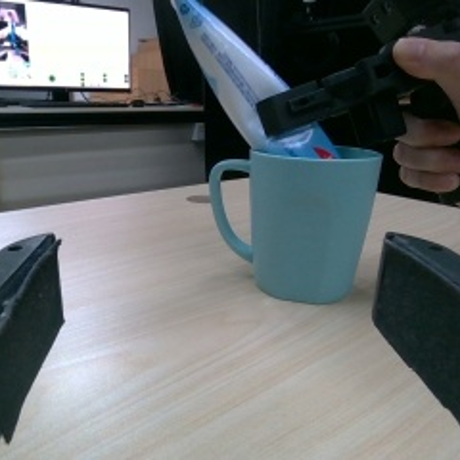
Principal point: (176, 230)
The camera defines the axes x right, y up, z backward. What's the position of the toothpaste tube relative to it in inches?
(1.8, 4.1, -11.4)
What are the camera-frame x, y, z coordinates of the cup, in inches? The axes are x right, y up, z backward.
(3.3, 0.9, -10.2)
